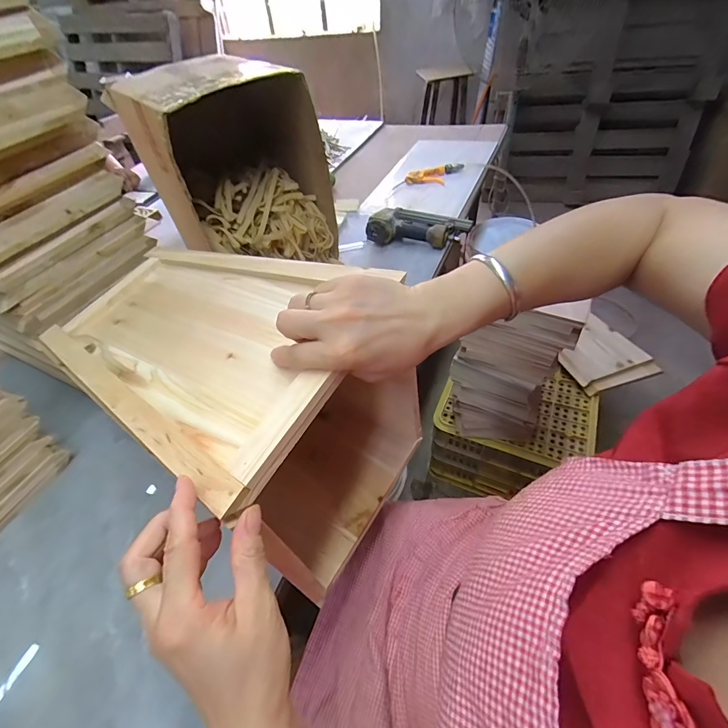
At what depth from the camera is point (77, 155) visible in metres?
0.507

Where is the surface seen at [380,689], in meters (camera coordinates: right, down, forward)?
(0.019, 0.370, 0.416)

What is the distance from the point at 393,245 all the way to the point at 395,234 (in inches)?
1.14

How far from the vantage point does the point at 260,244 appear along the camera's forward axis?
29.13 inches

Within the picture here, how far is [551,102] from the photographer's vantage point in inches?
79.33

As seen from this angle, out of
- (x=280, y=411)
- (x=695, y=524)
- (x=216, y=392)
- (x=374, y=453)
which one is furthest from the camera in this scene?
(x=374, y=453)

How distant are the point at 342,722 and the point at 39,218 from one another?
2.439 feet

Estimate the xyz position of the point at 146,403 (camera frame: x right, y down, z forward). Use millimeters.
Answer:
(-208, 38, 351)

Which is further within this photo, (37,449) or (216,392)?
(37,449)

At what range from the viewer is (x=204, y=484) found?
10.42 inches

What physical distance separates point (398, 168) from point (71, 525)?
4.627ft

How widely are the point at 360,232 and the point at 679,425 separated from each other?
34.84 inches

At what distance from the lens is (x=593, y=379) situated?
1.007 metres

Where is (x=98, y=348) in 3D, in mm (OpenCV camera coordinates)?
(-327, -19, 451)

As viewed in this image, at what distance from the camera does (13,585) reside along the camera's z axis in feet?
1.572

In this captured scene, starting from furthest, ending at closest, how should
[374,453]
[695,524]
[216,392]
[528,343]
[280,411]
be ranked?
[528,343], [374,453], [216,392], [280,411], [695,524]

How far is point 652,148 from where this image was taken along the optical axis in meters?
2.036

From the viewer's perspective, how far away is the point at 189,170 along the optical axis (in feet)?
2.395

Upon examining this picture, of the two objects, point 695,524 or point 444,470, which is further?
point 444,470

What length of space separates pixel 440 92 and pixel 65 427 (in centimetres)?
259.8

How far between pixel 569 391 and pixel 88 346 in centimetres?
108.9

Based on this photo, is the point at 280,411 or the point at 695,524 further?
the point at 280,411

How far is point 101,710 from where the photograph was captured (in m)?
0.388
